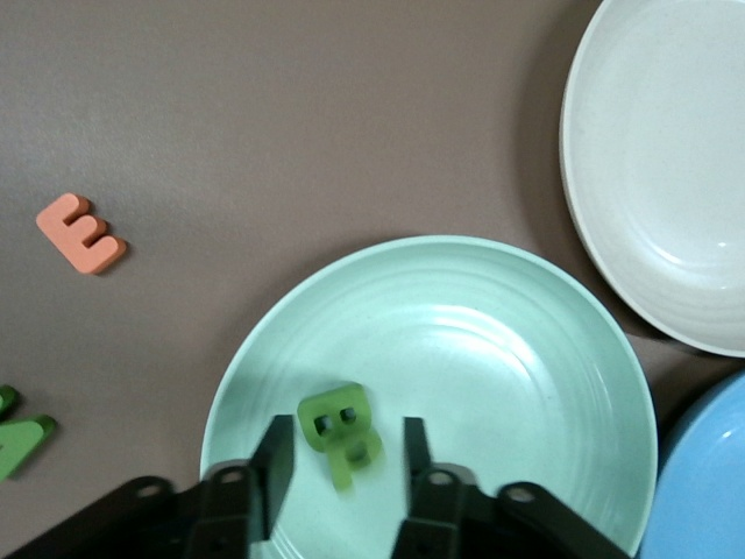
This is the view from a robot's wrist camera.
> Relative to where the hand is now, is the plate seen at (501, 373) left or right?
Easy: right.
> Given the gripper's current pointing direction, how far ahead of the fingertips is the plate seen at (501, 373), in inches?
Estimated 2.0 in.
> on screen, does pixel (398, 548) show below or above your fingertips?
In the photo, pixel (398, 548) is below the fingertips.
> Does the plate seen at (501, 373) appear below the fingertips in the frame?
No.
